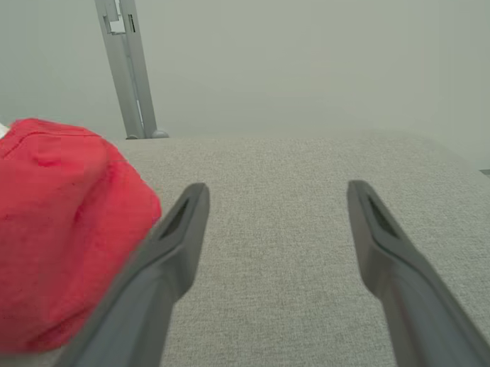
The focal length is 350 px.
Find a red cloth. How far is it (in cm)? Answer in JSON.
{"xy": [20, 217], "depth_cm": 19.0}
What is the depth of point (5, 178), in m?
0.20
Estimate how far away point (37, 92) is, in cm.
76.6
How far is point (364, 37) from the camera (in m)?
0.79
